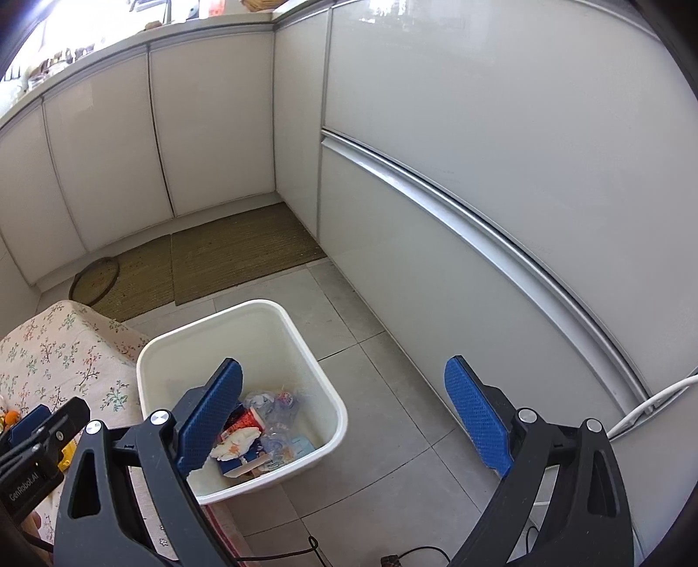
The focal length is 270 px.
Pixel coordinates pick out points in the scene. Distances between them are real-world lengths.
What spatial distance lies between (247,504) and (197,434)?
1.548 ft

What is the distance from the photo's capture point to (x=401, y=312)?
19.21 inches

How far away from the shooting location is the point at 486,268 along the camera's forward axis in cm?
28.9

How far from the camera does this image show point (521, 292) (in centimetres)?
25.0

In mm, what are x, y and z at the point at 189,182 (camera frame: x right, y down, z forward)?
(-527, -362, 769)

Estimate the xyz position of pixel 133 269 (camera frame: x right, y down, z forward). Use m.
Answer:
(-0.737, -0.065, 0.737)

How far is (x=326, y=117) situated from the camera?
48.9 cm

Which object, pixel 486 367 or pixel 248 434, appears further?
pixel 248 434

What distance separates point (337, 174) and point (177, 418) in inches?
21.38

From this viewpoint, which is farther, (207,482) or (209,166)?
(209,166)

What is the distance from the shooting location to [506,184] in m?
0.230

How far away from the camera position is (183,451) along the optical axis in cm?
5.7

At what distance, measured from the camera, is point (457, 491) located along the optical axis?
39.0 cm

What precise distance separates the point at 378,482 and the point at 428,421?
0.549ft

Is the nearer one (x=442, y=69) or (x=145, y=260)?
(x=442, y=69)

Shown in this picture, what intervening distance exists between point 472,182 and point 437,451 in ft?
1.613

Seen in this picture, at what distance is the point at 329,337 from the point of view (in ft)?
2.089
